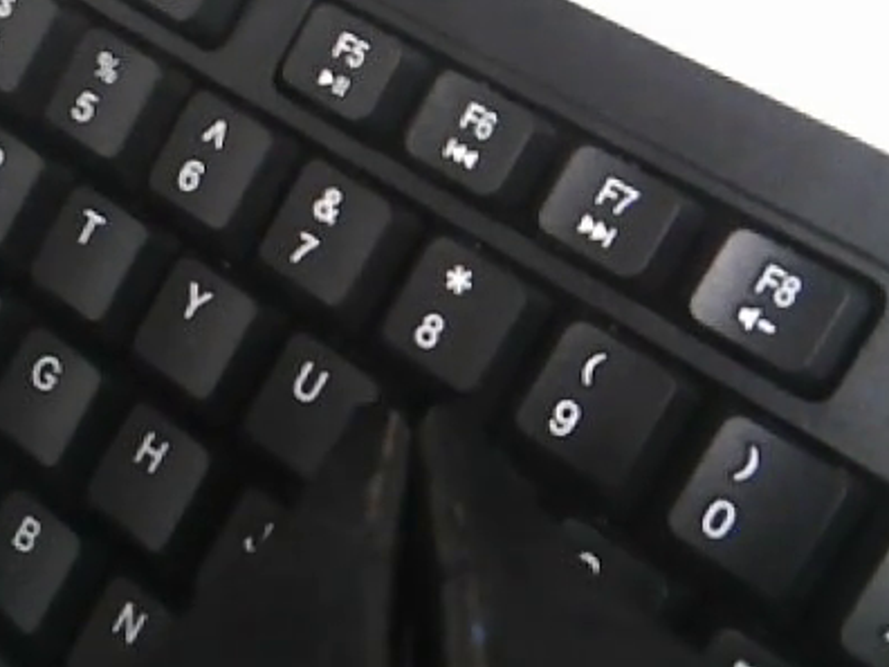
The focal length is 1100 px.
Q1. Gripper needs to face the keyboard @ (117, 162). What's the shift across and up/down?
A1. Needs 3.8 cm left and 3.1 cm up to point at the keyboard @ (117, 162).

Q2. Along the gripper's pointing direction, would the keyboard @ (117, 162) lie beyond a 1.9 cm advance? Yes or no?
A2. Yes

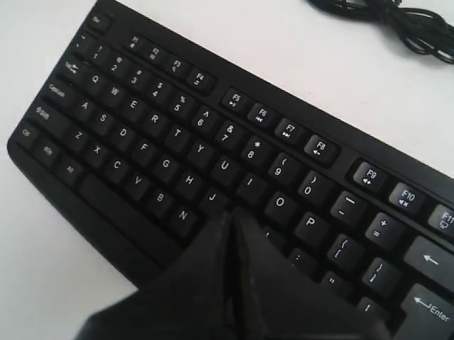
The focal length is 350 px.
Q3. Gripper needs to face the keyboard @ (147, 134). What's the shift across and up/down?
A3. Needs 5.1 cm left and 0.8 cm up to point at the keyboard @ (147, 134).

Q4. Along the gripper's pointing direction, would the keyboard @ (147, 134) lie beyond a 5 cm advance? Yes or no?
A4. Yes

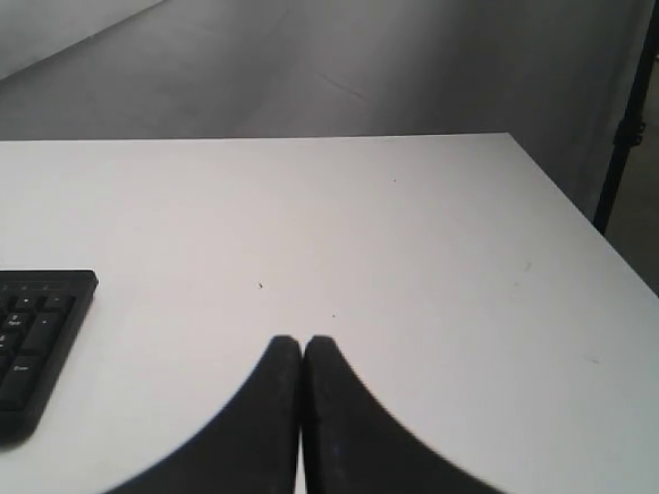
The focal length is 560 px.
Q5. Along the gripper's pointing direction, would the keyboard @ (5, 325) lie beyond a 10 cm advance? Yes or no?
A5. Yes

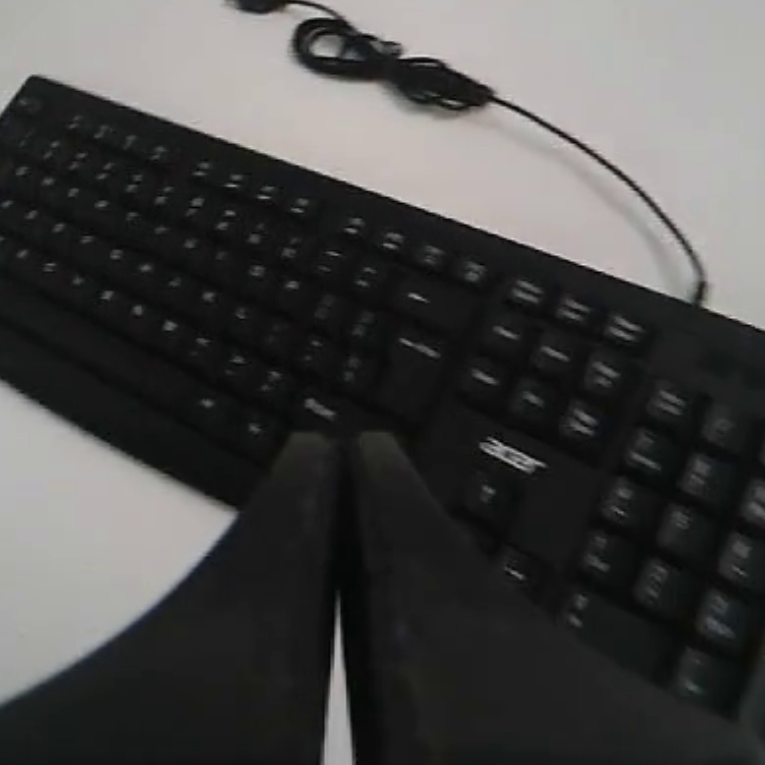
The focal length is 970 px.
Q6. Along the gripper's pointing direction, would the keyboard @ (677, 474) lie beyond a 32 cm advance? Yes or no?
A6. No

